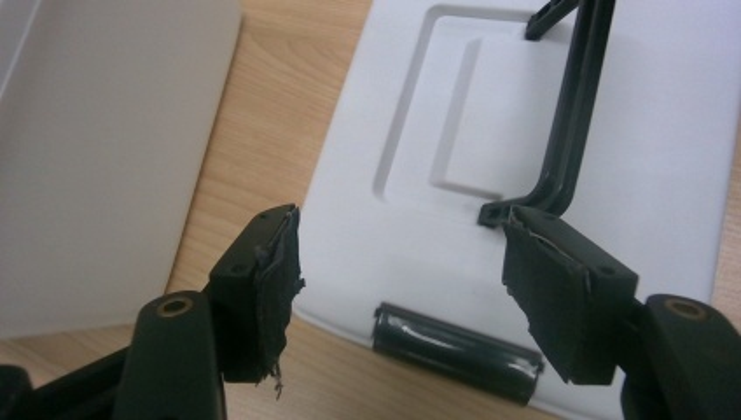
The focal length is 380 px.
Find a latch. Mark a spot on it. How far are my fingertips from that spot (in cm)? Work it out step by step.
Where the fingertips would meet: at (399, 239), depth ~ 11.2 cm
Latch: at (455, 349), depth ~ 15.8 cm
Ahead = object depth - fingertip depth = 15.8 - 11.2 = 4.6 cm
Right of the fingertips ~ 2.7 cm
Down from the fingertips ~ 4.9 cm
Straight-line distance = sqrt(ahead**2 + right**2 + down**2) = sqrt(4.6**2 + 2.7**2 + 4.9**2) = 7.2 cm
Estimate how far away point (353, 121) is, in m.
0.194
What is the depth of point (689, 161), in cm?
15.6
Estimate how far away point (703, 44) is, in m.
0.166
